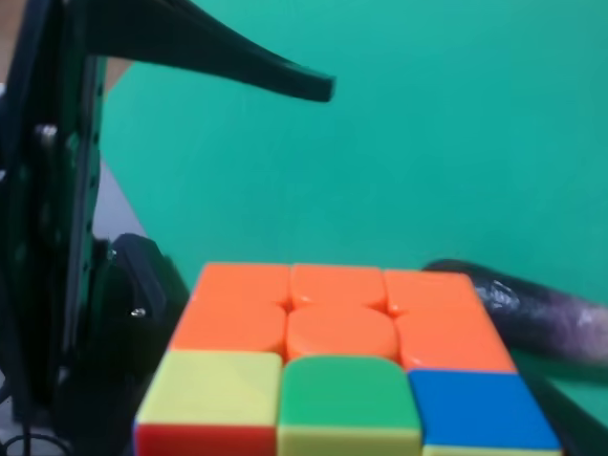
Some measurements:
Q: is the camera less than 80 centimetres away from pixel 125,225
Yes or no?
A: yes
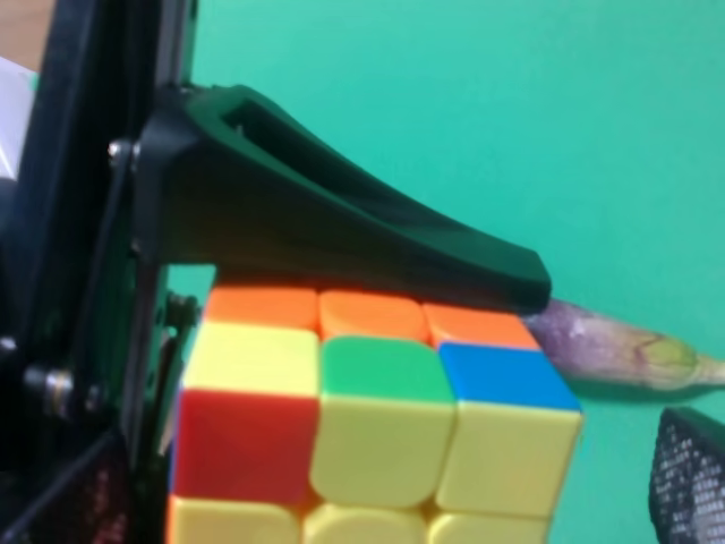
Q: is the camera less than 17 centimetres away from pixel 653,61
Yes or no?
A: no
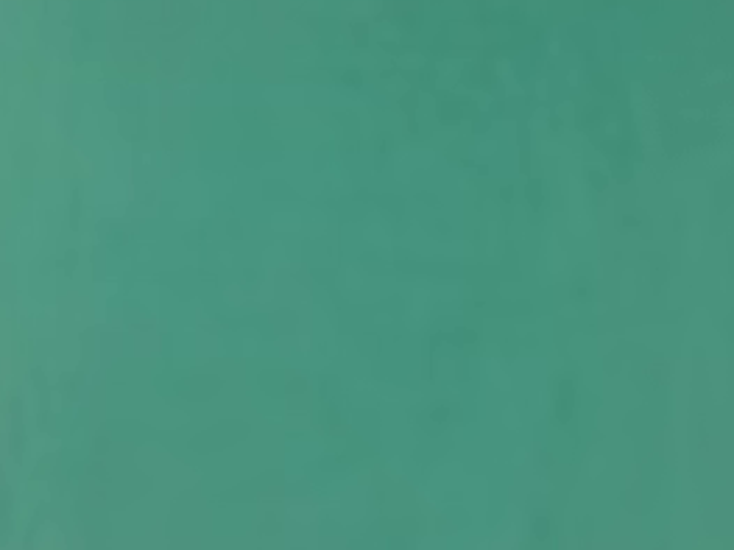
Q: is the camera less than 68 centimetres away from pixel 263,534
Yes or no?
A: yes
